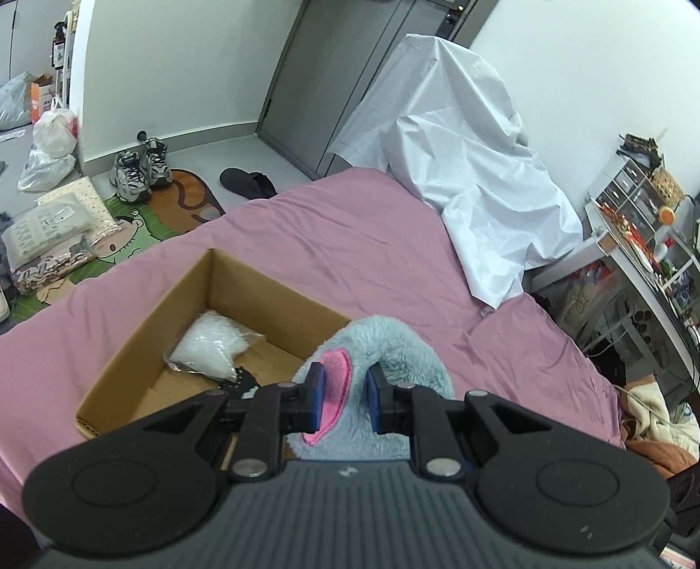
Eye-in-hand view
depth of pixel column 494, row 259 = 67.7 cm
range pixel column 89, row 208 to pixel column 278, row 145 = 95.5 cm
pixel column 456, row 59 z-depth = 64.8 cm
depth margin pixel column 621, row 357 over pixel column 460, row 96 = 21.2 cm
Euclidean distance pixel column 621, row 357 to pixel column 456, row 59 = 116.3 cm
